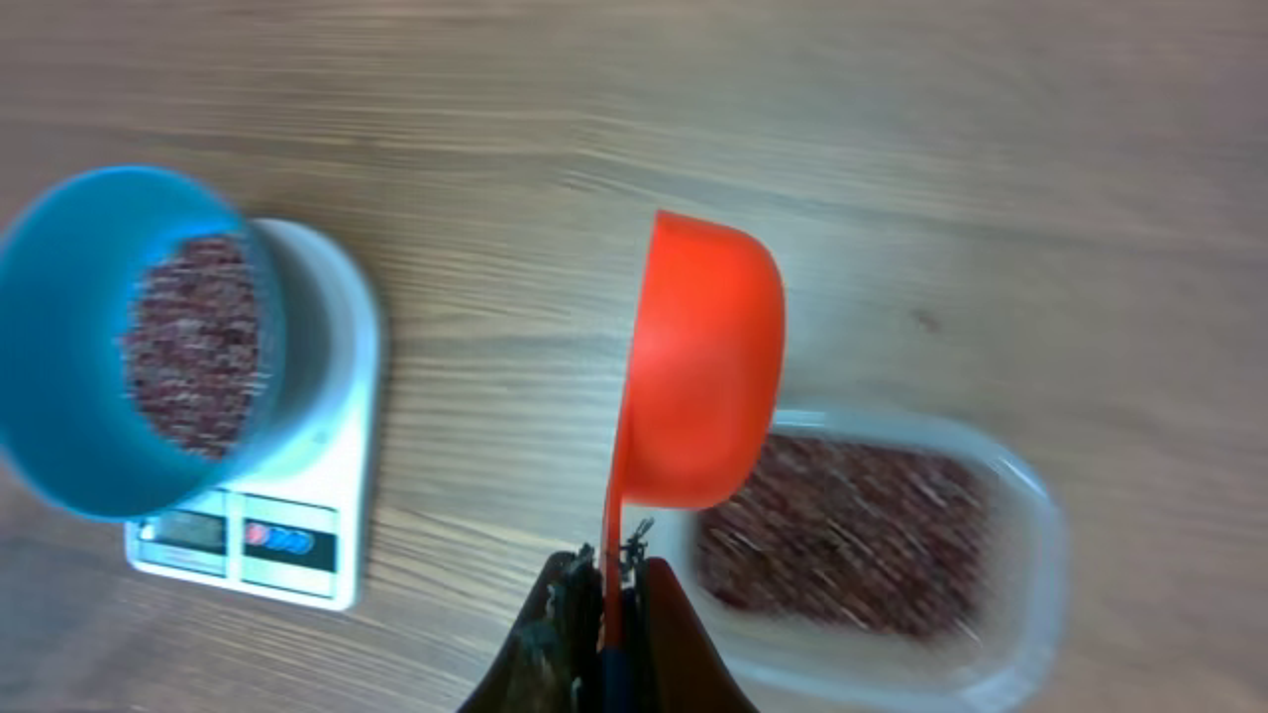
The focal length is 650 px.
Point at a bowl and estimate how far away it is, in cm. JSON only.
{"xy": [107, 224], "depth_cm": 32.9}
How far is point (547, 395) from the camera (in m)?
0.36
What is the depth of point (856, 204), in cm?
33.7
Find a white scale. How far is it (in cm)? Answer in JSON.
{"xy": [266, 537], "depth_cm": 37.2}
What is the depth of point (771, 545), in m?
0.31
